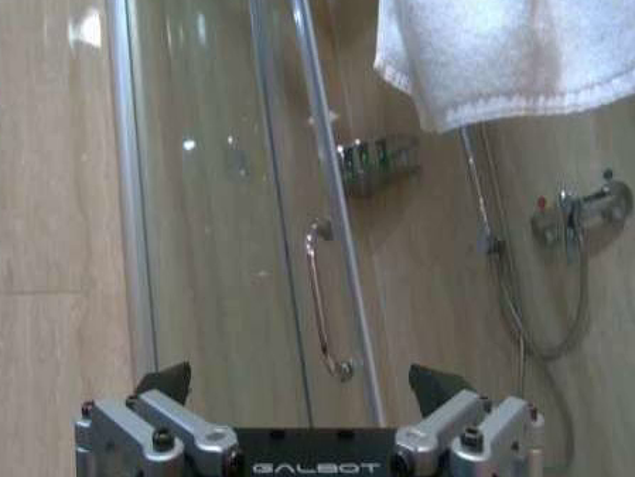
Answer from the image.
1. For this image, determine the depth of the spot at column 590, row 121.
113.6 cm, roughly.
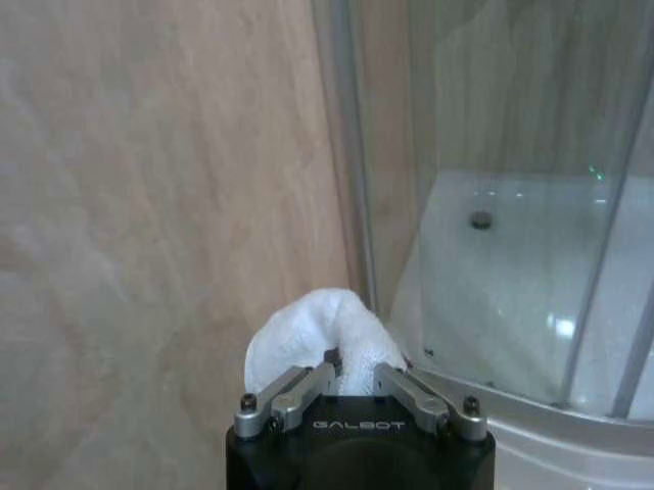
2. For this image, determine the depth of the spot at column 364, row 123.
55.6 cm, roughly.
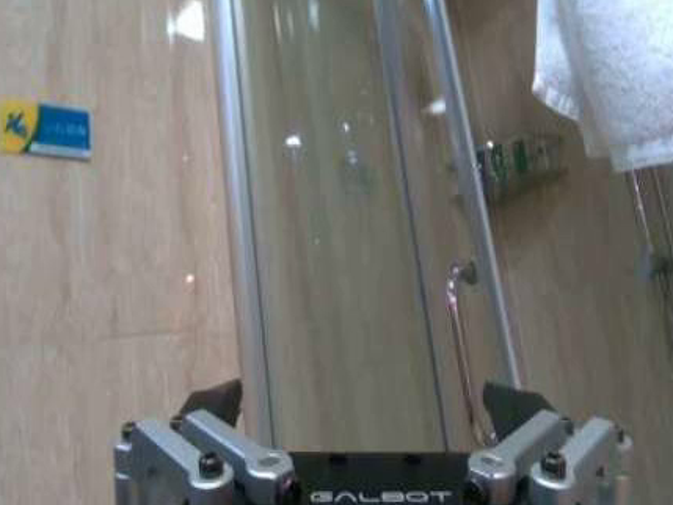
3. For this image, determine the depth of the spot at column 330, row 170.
77.9 cm, roughly.
